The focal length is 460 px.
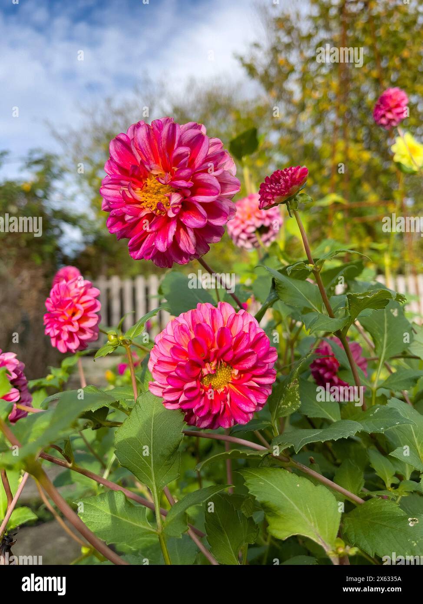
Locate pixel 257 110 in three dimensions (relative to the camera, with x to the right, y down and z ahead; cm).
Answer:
(39, -161, 392)

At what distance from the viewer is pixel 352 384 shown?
27.1 inches

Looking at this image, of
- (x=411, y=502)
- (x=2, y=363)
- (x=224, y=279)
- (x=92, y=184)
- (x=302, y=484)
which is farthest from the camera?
(x=92, y=184)

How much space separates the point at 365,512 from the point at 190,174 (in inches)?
15.2

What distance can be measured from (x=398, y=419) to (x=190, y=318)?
0.23m

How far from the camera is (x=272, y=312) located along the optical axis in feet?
3.29

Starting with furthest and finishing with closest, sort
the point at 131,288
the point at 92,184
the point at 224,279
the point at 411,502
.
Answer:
the point at 92,184, the point at 131,288, the point at 224,279, the point at 411,502

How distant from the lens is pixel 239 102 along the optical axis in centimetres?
1105

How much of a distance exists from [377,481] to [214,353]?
37cm

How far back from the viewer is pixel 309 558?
51 cm

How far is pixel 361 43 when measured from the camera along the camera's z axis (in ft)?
13.8

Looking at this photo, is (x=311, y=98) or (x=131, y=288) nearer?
(x=311, y=98)

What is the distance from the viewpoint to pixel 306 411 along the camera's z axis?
61 centimetres

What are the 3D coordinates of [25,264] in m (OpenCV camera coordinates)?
(-2.31, -0.47, 5.79)

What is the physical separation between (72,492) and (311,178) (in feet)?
12.8

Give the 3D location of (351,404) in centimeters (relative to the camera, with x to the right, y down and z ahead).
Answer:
(19, 14, 63)

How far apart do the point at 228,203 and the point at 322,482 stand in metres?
0.32

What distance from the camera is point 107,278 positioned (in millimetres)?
7598

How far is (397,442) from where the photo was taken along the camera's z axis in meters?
0.57

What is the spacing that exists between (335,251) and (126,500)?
36 cm

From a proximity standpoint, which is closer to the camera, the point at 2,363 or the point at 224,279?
the point at 2,363

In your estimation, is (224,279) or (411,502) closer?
(411,502)

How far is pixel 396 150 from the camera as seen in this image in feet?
4.11
